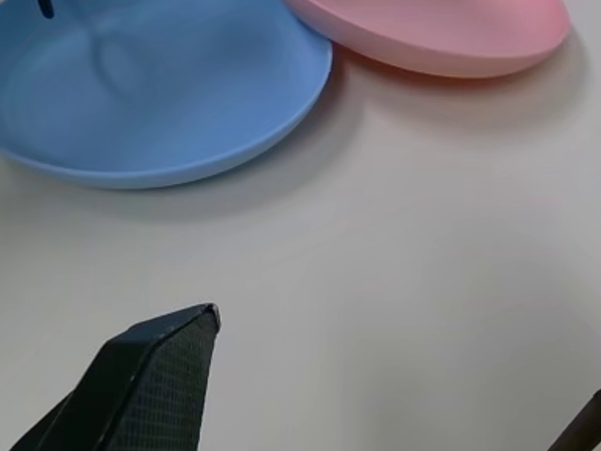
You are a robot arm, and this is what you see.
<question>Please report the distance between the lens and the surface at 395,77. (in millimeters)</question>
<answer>The camera is 342 millimeters from the surface at 395,77.</answer>
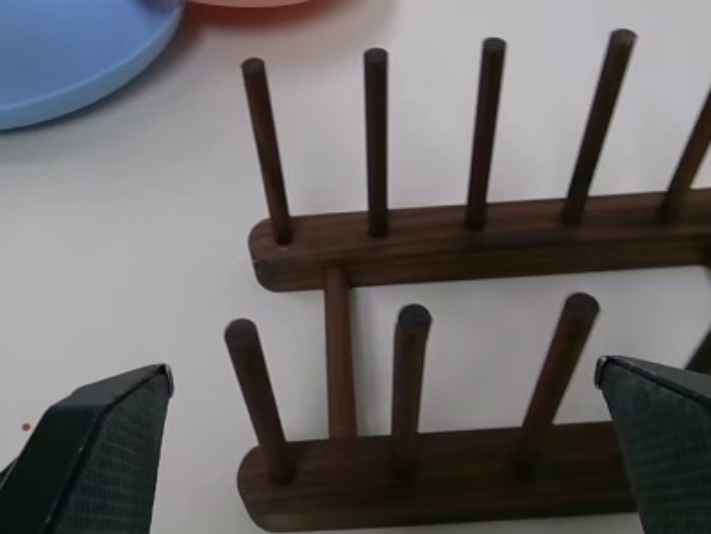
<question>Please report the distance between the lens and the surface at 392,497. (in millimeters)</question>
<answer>The camera is 208 millimeters from the surface at 392,497.</answer>
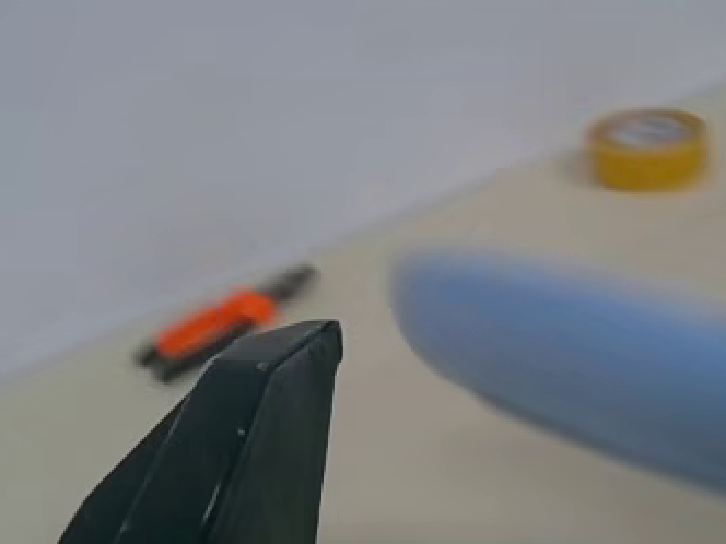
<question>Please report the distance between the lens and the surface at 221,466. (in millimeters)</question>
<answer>The camera is 68 millimeters from the surface at 221,466.</answer>
